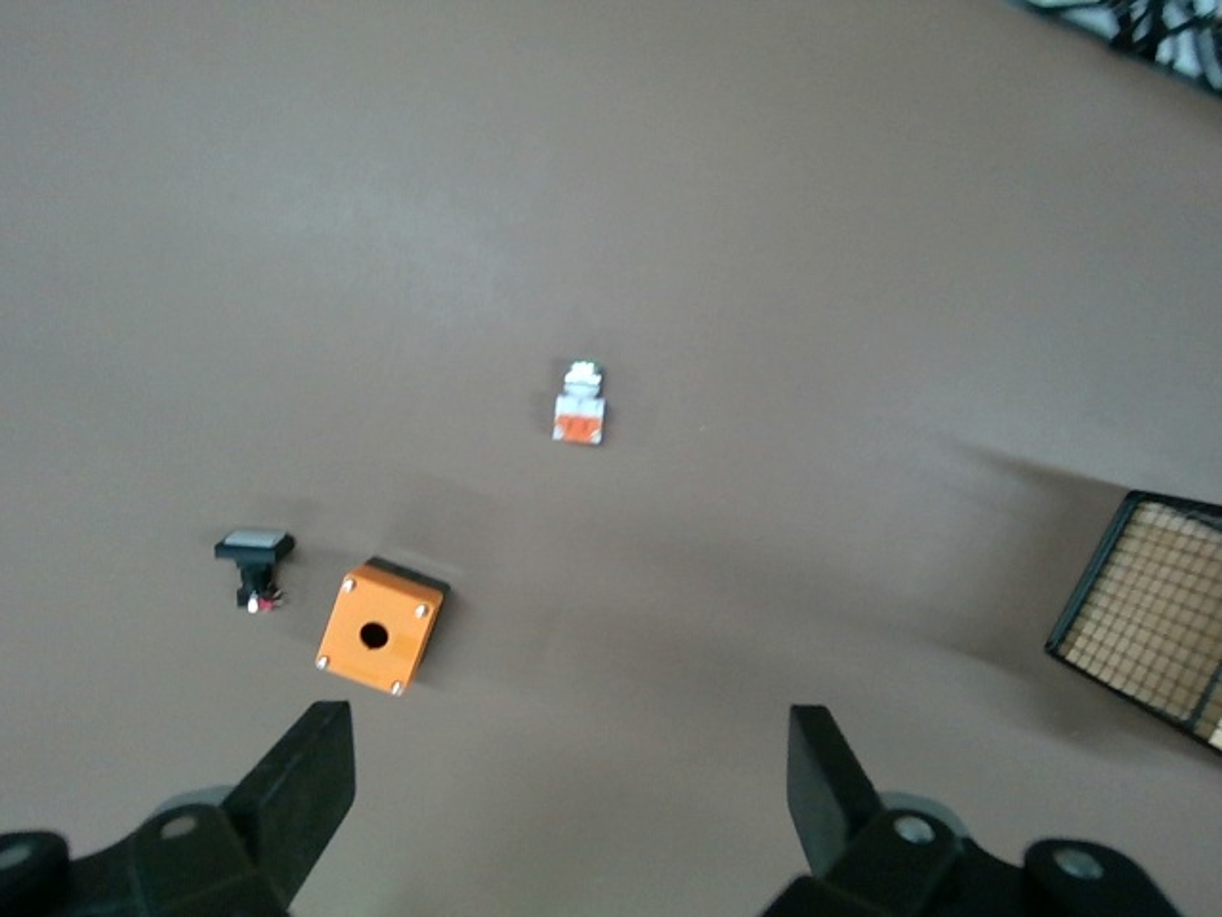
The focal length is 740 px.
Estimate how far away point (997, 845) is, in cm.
65.5
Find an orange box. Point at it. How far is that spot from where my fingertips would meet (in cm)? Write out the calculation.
Where the fingertips would meet: pixel (570, 746), depth: about 16.4 cm
Orange box: pixel (384, 616), depth: about 55.9 cm
Forward = object depth - fingertip depth = 55.9 - 16.4 = 39.5 cm
Right of the fingertips: about -16.6 cm
Down from the fingertips: about 5.1 cm
Distance = sqrt(forward^2 + right^2 + down^2) = sqrt(39.5^2 + (-16.6)^2 + 5.1^2) = 43.1 cm
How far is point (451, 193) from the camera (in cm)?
58.6
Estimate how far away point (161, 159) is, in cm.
57.8
